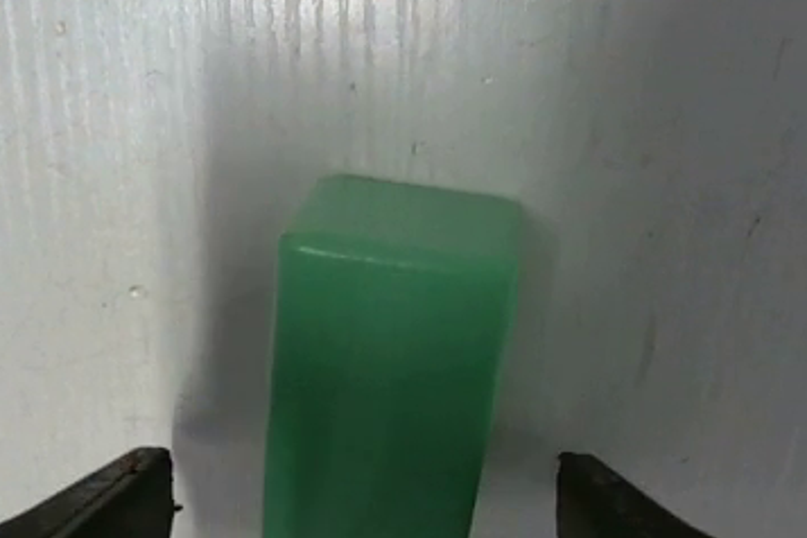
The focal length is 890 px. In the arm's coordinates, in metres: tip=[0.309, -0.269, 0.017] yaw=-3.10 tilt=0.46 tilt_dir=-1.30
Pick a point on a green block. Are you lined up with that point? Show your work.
Green block: at (383, 398)
Spot straight below the gripper: (360, 472)
Gap right in the picture ~ 0.007 m
Gap up in the picture ~ 0.027 m
Picture right, in the arm's axes = (cos(yaw), sin(yaw)) = (cos(-3.10), sin(-3.10)) = (-0.999, -0.042)
Picture up, in the arm's axes = (-sin(yaw), cos(yaw)) = (0.042, -0.999)
Move = gap right * picture right + gap up * picture up = 0.007 * (-0.999, -0.042) + 0.027 * (0.042, -0.999) = (-0.006, -0.027) m
Target = tip + move = (0.309, -0.269) + (-0.006, -0.027) = (0.303, -0.296) m
Distance to move = sqrt((-0.006)**2 + (-0.027)**2) = 0.028 m
Lined up (within 0.02 m)? 0.028 >= 0.02, so no
